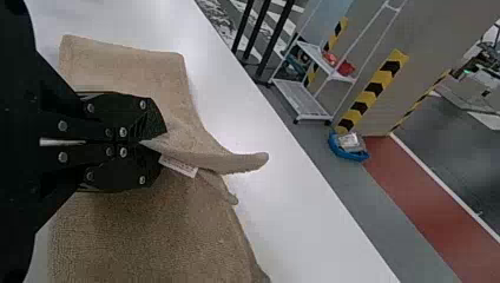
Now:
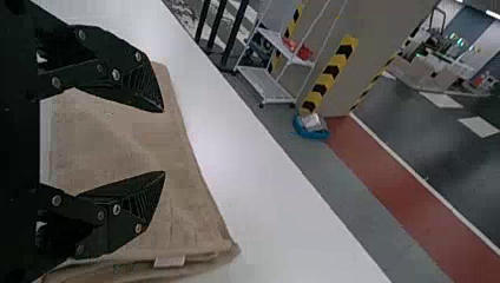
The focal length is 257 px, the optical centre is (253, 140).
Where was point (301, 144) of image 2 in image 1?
[336, 165]
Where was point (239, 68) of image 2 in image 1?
[275, 81]
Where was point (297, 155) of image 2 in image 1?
[332, 177]
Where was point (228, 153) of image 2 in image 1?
[279, 213]
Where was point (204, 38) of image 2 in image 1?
[241, 49]
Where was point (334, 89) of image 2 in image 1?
[375, 107]
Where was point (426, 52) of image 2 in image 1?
[476, 68]
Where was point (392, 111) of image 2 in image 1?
[436, 132]
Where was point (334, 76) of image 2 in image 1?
[377, 93]
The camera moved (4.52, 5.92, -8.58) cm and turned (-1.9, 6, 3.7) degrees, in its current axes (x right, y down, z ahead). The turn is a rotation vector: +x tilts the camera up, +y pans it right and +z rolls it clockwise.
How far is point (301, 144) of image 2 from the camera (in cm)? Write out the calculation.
Same point in image 1: (336, 165)
Lens distortion: small
Without the rotation = (336, 165) rotated by (1.9, -6, -3.7) degrees = (308, 151)
Disparity in x = 308 - 301 = 7 px, too small to triangulate
Estimated depth ≈ 207.1 cm
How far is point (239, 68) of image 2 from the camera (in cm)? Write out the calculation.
Same point in image 1: (275, 81)
Lens distortion: small
Without the rotation = (275, 81) rotated by (1.9, -6, -3.7) degrees = (244, 72)
Disparity in x = 244 - 239 = 5 px, too small to triangulate
Estimated depth ≈ 245.9 cm
